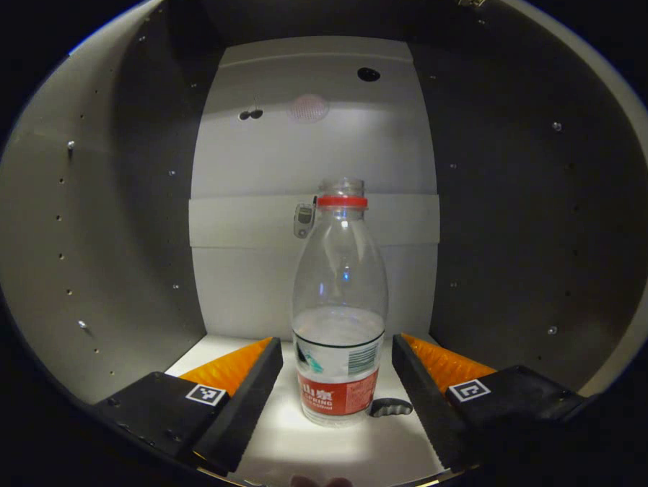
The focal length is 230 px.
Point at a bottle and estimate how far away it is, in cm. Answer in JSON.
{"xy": [342, 285], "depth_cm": 12.9}
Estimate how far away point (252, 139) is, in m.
0.293
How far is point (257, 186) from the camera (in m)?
0.294
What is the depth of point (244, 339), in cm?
30.1
